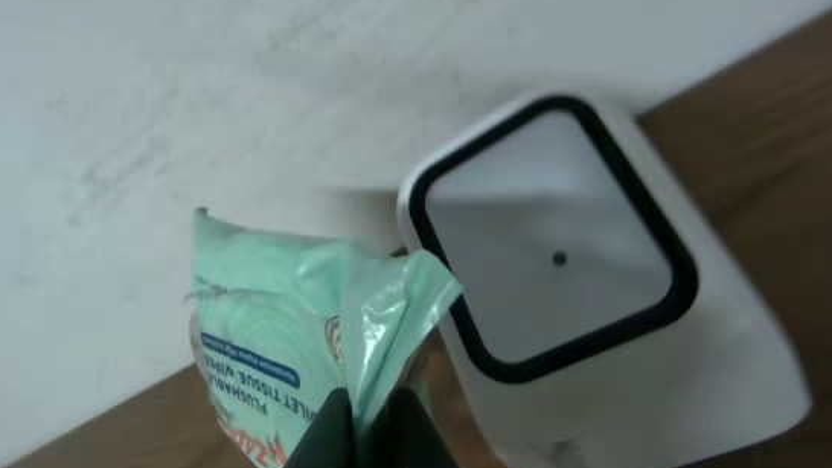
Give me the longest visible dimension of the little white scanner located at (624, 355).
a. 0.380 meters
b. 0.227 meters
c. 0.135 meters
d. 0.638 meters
c

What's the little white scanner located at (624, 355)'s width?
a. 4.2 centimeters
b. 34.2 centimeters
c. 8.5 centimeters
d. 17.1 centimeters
c

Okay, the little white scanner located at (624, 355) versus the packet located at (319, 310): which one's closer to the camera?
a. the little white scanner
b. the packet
b

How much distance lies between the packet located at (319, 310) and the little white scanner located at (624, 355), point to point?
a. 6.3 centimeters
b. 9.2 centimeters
b

